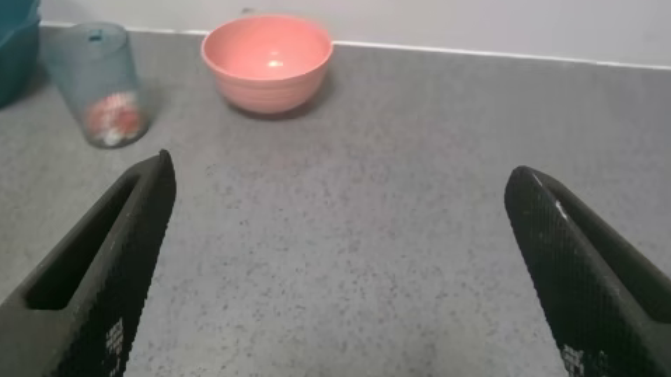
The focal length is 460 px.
Checking: how far is the spot near (x=98, y=84) from the bowl near (x=265, y=62) (metres)? Leave out the unit.
Answer: 0.216
Which one's further back, the bowl near (x=265, y=62) or the spot at pixel (x=38, y=209)?
Answer: bowl near (x=265, y=62)
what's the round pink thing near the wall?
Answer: a bowl
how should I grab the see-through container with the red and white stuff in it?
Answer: gently by its sides, kept upright
The spot near (x=98, y=84) — depth (metres)? Leave out the unit.
Answer: 0.424
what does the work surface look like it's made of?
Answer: It looks like speckled grey stone or a similar composite.
